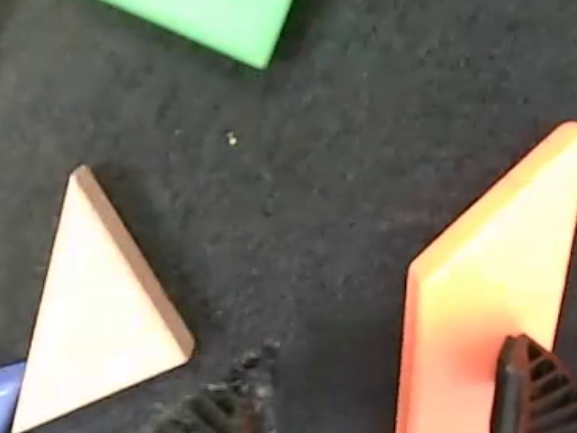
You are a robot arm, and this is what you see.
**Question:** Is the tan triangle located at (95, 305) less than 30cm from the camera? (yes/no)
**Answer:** Yes.

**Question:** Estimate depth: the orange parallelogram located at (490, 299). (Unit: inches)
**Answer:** 4.6in.

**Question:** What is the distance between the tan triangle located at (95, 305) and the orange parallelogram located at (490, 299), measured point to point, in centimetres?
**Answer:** 6.5cm.

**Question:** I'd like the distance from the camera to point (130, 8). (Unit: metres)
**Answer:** 0.104m.

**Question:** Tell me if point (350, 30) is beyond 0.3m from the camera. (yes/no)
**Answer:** No.

